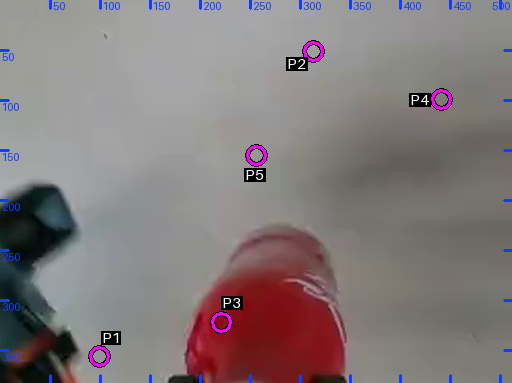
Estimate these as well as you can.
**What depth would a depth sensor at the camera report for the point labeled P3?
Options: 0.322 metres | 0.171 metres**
0.171 metres

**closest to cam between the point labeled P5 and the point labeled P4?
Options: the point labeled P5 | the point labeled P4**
the point labeled P4

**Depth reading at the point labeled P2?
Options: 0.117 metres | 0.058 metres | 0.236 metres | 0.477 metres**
0.477 metres

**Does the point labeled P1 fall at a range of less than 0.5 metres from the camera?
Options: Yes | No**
No

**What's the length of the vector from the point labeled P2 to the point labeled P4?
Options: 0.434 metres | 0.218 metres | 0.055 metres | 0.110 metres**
0.110 metres

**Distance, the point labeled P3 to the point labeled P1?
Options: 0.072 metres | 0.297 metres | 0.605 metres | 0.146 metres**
0.605 metres

